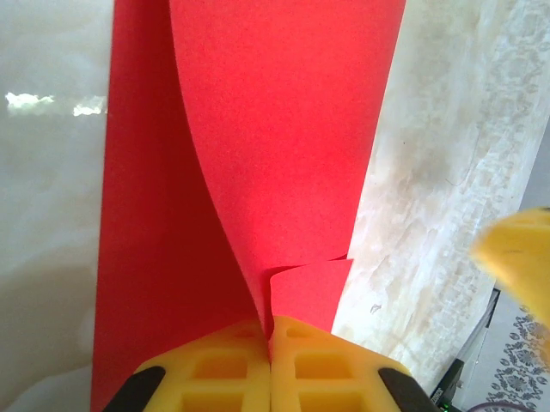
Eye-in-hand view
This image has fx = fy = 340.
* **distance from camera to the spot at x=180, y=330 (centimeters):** 8.5
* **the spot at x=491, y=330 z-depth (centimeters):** 61.9
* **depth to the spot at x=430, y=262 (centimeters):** 22.9
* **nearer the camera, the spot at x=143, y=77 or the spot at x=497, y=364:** spot at x=143, y=77
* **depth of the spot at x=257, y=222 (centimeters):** 9.5
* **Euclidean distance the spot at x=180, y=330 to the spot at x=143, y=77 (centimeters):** 6.0
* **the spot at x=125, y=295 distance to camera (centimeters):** 7.1
